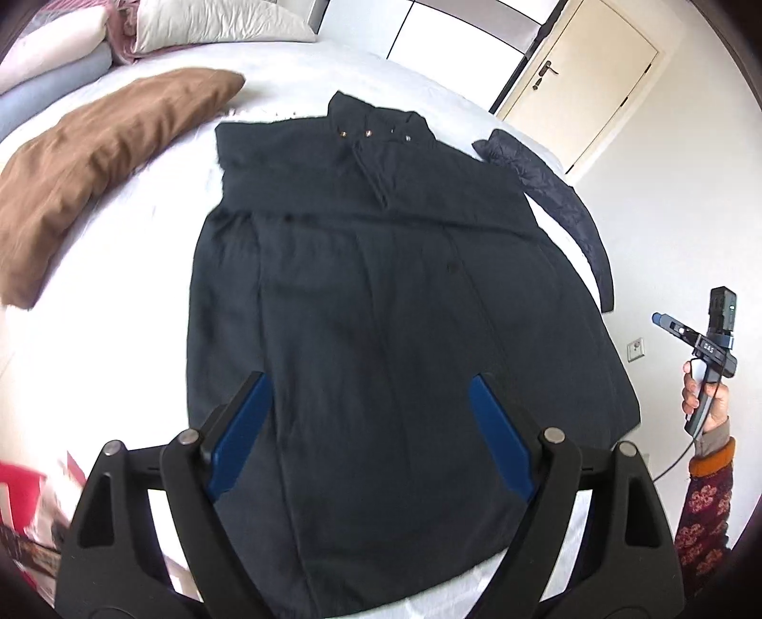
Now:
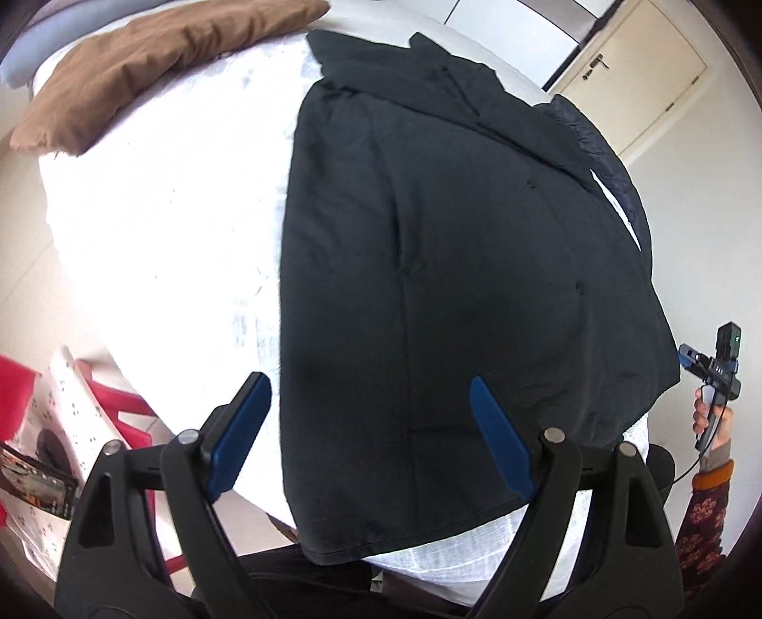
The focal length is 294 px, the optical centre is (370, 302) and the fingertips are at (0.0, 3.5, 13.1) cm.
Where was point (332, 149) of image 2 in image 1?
[222, 306]
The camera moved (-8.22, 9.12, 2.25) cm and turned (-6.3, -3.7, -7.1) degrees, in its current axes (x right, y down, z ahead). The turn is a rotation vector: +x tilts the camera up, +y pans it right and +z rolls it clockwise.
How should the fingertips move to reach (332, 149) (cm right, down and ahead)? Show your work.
In image 1: (222, 306)
Lens distortion: too large to triangulate
Depth ≈ 22.2 cm
Right of the camera ≈ -3.2 cm
Down from the camera ≈ -12.9 cm
From the fingertips = (right, down, depth) - fingertips = (-3.2, -12.9, 22.2) - (0.0, 3.5, 13.1) = (-3.2, -16.4, 9.1) cm
Between the fingers? no
